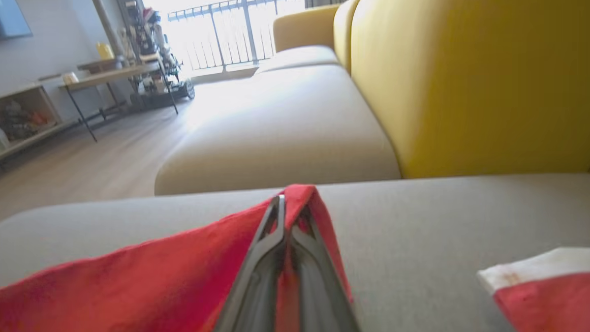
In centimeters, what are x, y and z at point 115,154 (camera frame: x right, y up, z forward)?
(-122.4, 7.7, 164.7)

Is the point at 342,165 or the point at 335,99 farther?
the point at 335,99

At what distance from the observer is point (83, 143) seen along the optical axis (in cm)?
196.7

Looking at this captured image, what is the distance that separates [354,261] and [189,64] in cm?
415.3

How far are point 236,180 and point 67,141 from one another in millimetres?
2459

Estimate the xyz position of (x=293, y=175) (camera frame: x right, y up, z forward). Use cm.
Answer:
(-0.4, -2.0, 50.7)

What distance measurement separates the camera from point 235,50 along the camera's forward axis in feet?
11.780

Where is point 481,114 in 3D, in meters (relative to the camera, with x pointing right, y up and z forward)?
(0.301, 0.083, 0.415)

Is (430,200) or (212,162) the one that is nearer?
(430,200)

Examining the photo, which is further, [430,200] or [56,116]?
[56,116]

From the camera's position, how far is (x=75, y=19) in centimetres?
252.5

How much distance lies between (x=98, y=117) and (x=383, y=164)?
9.911ft

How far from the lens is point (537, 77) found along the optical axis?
1.221ft

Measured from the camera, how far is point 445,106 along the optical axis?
16.95 inches

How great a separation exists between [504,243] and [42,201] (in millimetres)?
1816

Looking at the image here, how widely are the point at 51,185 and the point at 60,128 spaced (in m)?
0.934

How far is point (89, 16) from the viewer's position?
2691 mm

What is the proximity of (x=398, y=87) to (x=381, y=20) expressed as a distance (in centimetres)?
28.7

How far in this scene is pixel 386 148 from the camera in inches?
21.05

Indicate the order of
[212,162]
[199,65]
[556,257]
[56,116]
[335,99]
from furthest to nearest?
[199,65] > [56,116] > [335,99] > [212,162] > [556,257]

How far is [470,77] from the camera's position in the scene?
400 mm

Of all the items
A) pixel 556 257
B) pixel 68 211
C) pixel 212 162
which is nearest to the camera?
pixel 556 257

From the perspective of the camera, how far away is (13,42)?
1928mm
